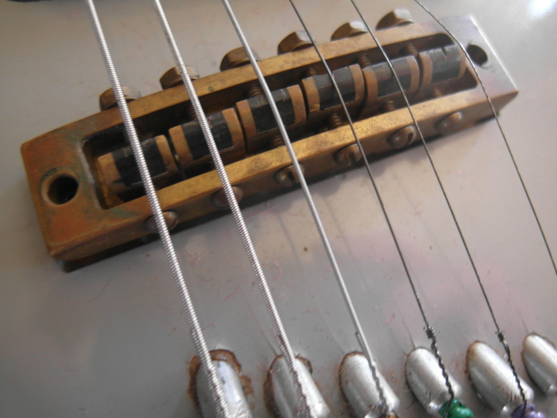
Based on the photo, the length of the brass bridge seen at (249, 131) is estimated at 76 millimeters.
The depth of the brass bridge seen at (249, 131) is 71 millimeters.
